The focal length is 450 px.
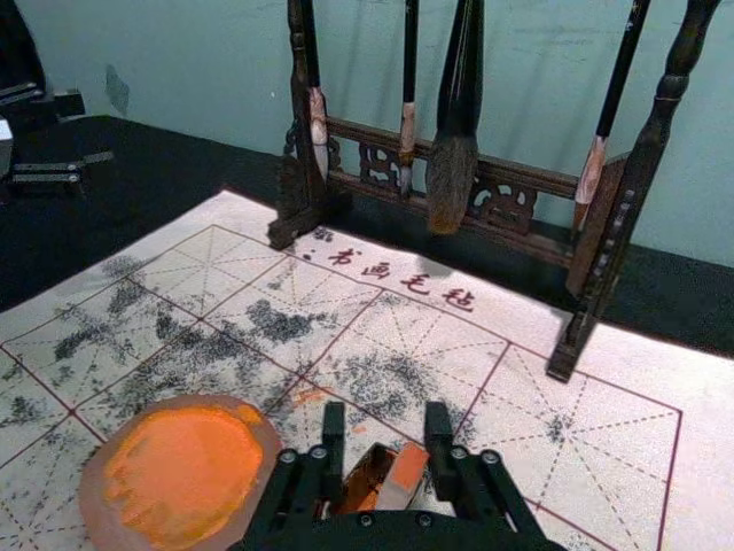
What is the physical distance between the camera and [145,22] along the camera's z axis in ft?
1.908

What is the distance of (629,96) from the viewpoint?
335mm

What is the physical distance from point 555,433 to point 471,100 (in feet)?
0.624

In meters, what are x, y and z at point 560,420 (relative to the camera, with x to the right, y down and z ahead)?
(0.110, 0.081, 0.252)

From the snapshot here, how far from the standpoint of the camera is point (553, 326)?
0.309m

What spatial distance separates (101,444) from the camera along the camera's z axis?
0.834 ft

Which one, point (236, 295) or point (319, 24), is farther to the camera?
point (319, 24)

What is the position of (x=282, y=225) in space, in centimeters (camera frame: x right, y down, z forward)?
(-7.1, -4.3, 39.1)

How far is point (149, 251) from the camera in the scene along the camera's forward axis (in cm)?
40.7

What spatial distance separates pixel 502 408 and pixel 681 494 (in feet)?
0.297

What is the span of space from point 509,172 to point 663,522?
198 mm

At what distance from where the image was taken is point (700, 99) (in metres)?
0.313

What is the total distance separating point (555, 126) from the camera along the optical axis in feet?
1.223

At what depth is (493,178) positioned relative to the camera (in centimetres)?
28.8

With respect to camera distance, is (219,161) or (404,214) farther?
(219,161)

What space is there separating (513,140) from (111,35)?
1.920 feet

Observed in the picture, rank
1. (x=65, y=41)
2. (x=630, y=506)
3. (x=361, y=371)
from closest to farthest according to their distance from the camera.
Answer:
(x=630, y=506) → (x=361, y=371) → (x=65, y=41)
